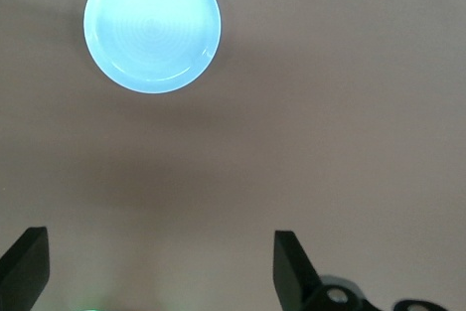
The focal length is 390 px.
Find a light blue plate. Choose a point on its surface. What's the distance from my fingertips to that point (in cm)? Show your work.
Where the fingertips would meet: pixel (164, 239), depth ≈ 16.4 cm
Light blue plate: pixel (151, 14), depth ≈ 53.4 cm
Ahead = object depth - fingertip depth = 53.4 - 16.4 = 37.0 cm
Right of the fingertips ≈ -4.3 cm
Down from the fingertips ≈ -17.8 cm
Straight-line distance = √(ahead² + right² + down²) = √(37.0² + (-4.3)² + (-17.8)²) = 41.3 cm
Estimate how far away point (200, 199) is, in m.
0.634
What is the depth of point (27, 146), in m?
0.584
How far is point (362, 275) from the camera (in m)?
0.711
